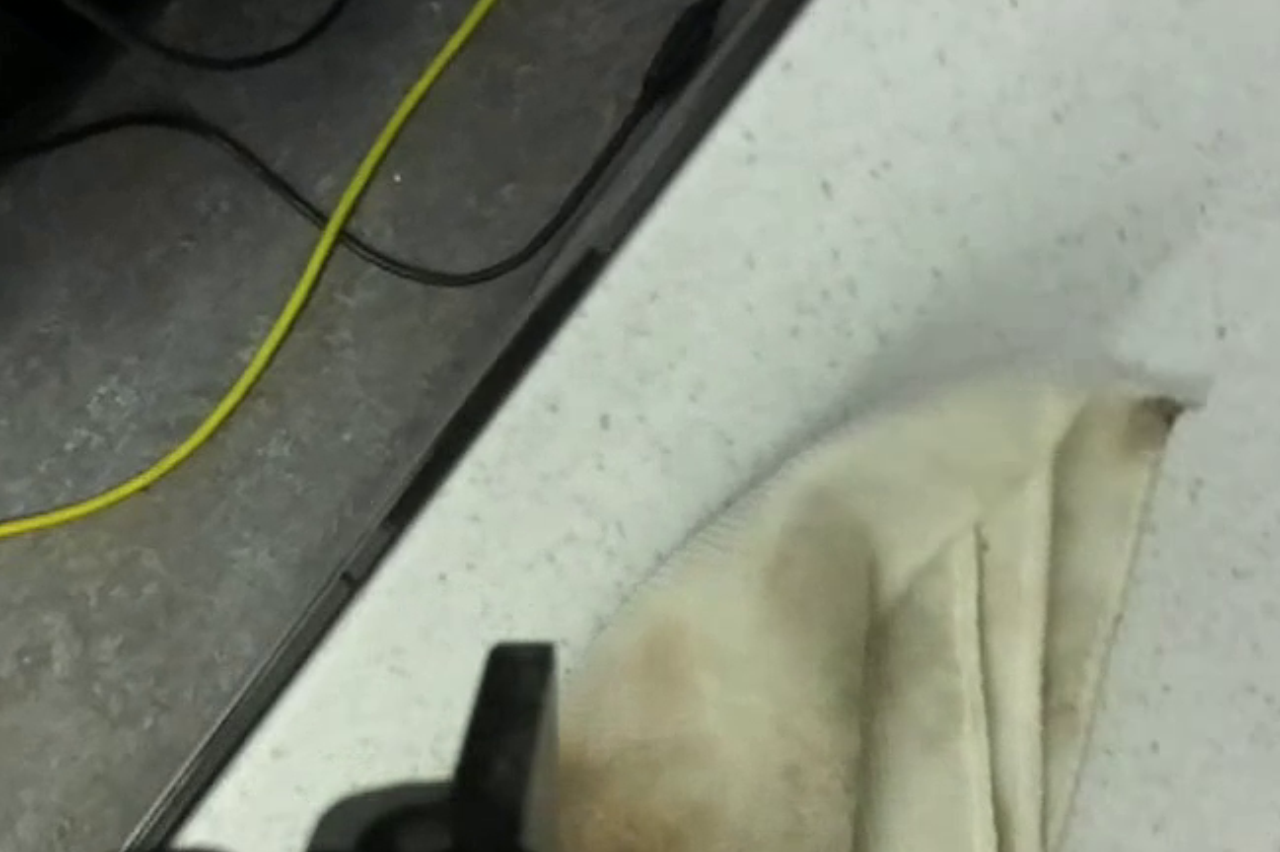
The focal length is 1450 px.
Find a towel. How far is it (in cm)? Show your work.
Location: (825, 714)
Endpoints: (610, 625), (1086, 729)
Span in the image = sqrt((1086 - 610)^2 + (729 - 625)^2) = 487 px
True span: about 10.9 cm
Distance = focal length * true span / span in the image = 1450 * 10.9 / 487 = 32.5 cm
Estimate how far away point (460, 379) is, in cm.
115.8
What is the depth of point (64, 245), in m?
1.11
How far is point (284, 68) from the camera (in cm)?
111.2
